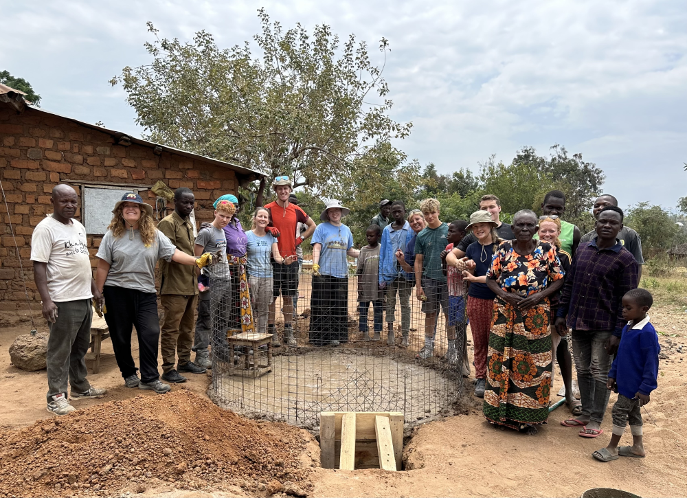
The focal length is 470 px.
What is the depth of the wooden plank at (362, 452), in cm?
402.7
